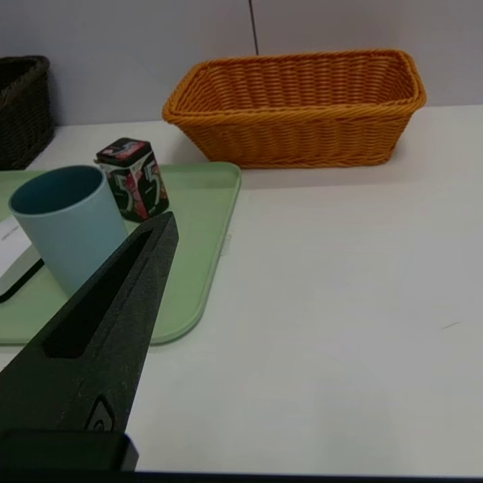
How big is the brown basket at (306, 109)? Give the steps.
True span ≈ 27.5 cm
Edge pixels: (165, 119), (422, 104)
Span in pixels = sqrt((422 - 165)^2 + (119 - 104)^2) = 257 px
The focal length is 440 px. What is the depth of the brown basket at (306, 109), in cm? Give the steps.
Depth = focal length * true span / span in pixels = 440 * 27.5 / 257 = 47.1 cm
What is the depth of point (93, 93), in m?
0.663
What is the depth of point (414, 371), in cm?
31.0
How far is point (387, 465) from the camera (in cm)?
26.2
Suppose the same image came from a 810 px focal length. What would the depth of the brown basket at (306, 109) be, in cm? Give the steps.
Depth = focal length * true span / span in pixels = 810 * 27.5 / 257 = 86.7 cm
